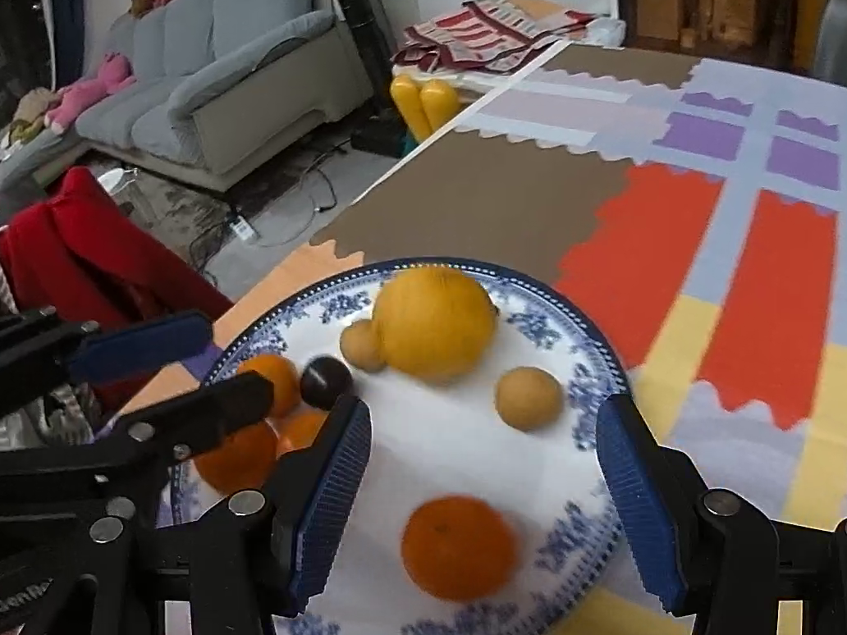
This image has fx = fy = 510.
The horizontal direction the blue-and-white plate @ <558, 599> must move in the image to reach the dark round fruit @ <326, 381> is left.
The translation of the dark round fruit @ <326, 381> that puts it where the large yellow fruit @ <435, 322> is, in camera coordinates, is 51 mm to the right, 29 mm up and 14 mm back.
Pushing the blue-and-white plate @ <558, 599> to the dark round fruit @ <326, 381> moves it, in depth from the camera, farther
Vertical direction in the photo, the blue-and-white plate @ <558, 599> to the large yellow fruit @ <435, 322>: up.
